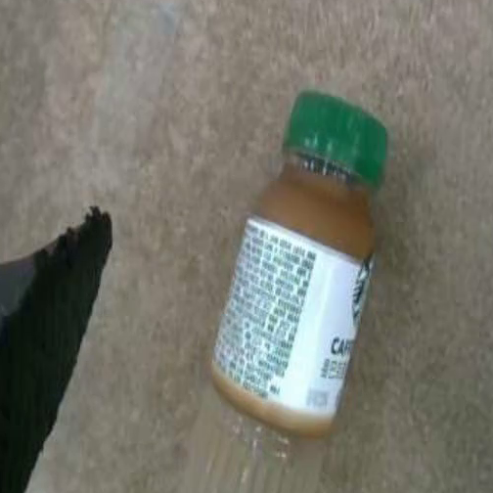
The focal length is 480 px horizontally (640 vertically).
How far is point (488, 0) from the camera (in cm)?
18.6
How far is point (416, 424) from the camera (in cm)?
18.6
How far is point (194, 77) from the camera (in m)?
0.250
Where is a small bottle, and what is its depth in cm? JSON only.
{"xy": [295, 301], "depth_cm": 15.8}
